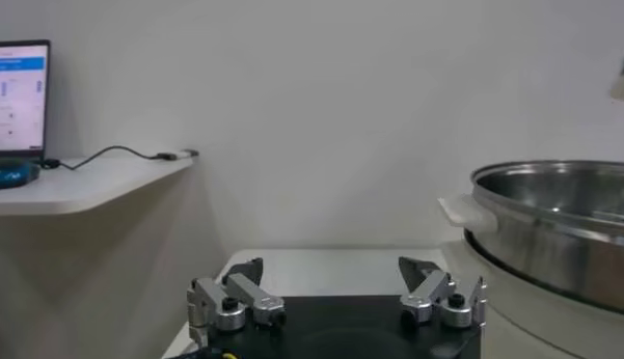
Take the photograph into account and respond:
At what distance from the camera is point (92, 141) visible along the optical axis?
2.605ft

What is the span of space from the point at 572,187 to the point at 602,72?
0.313m

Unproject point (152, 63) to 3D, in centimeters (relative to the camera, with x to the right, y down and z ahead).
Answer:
(-34.4, -24.8, 73.7)

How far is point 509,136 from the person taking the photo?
68.2cm

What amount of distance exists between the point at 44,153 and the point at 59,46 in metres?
0.241

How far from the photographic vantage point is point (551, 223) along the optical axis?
11.57 inches

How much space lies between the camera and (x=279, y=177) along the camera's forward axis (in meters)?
0.758

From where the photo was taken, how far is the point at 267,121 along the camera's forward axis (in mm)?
733

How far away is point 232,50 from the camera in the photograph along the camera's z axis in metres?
0.709

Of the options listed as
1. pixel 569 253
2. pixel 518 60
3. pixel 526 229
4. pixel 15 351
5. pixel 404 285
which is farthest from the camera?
pixel 15 351

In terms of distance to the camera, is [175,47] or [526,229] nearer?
[526,229]

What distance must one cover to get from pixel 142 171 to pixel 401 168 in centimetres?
49.7

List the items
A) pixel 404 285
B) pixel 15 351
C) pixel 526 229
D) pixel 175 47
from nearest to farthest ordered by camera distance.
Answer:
1. pixel 526 229
2. pixel 404 285
3. pixel 175 47
4. pixel 15 351

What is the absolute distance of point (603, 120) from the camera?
0.656m

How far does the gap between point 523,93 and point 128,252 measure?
956 mm

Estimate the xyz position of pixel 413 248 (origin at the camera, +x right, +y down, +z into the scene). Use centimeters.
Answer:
(22.1, 15.0, 74.3)

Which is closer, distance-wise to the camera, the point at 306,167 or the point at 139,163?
the point at 139,163

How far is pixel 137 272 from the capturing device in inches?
33.82

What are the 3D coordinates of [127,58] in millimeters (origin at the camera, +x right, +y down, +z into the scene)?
(-400, -261, 741)

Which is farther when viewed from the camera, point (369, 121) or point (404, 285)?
point (369, 121)

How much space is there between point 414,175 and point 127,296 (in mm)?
780

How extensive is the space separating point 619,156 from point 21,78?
123.8 cm

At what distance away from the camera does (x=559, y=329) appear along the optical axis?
30.5cm
